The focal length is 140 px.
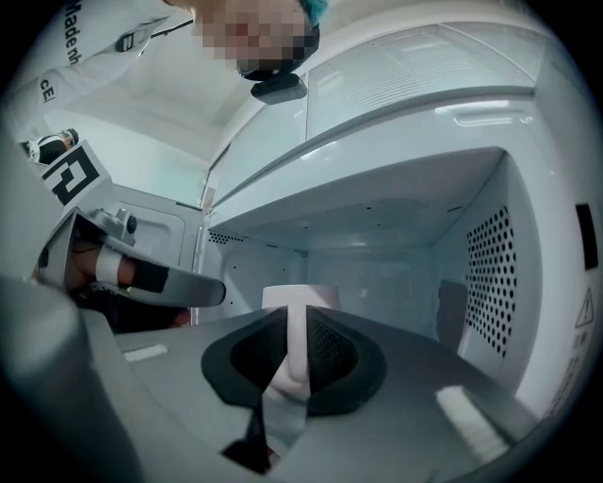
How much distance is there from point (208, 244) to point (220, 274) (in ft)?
0.17

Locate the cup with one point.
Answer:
(299, 298)

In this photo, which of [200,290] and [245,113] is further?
[245,113]

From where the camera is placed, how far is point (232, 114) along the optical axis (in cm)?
215.9

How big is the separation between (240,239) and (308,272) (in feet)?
0.68

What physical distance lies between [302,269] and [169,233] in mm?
298

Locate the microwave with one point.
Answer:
[489, 274]

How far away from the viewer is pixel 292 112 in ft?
2.45

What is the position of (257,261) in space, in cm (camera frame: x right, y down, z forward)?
(-8.7, 4.4, 27.1)

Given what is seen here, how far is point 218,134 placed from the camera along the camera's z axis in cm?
234.0

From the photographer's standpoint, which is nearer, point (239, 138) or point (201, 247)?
point (201, 247)

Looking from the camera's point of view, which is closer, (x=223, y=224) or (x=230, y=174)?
(x=223, y=224)

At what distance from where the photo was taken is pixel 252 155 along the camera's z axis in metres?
0.94

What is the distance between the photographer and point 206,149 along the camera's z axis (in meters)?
2.18

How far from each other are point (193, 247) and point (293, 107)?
3.526ft

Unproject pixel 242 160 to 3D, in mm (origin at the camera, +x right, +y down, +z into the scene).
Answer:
(-501, -665, 1066)

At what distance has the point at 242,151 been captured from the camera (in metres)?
1.13

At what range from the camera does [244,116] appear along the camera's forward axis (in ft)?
4.96

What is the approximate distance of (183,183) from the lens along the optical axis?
188.5 cm
